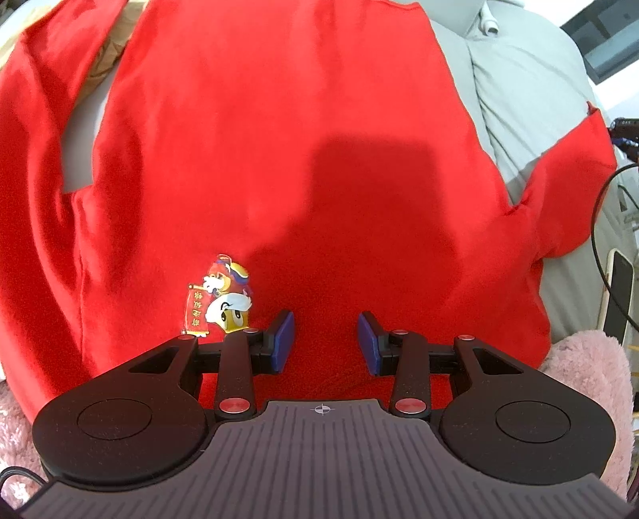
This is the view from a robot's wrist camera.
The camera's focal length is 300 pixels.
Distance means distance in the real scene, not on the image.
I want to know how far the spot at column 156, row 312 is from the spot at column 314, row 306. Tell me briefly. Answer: 8.6 cm
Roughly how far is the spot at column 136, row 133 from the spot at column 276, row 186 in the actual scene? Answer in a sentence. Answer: I get 11.3 cm.
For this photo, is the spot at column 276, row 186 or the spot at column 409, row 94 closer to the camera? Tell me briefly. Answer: The spot at column 276, row 186, it seems.
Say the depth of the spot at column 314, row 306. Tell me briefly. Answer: About 16.5 cm from the camera.
